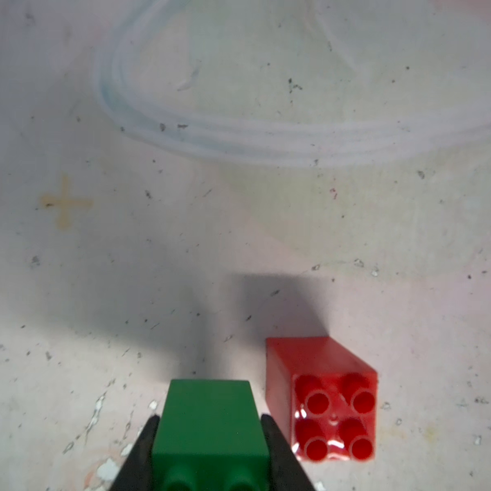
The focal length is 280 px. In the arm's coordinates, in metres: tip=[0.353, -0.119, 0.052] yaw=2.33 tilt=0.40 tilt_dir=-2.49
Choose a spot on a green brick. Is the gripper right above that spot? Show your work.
Green brick: at (210, 424)
Where the gripper would land: (210, 418)
Gap right in the picture: about 0.000 m
Gap up in the picture: about 0.008 m, ignoring height (the point only appears below the landing spot because of the viewpoint)
Picture right, in the arm's axes = (cos(yaw), sin(yaw)) = (cos(2.33), sin(2.33)) = (-0.688, 0.725)
Picture up, in the arm's axes = (-sin(yaw), cos(yaw)) = (-0.725, -0.688)
Move = gap right * picture right + gap up * picture up = 0.000 * (-0.688, 0.725) + 0.008 * (-0.725, -0.688) = (-0.006, -0.006) m
New position = tip + move = (0.353, -0.119) + (-0.006, -0.006) = (0.347, -0.125) m
Length of the move = sqrt((-0.006)^2 + (-0.006)^2) = 0.008 m
Lined up (within 0.02 m)? 0.008 < 0.02, so yes
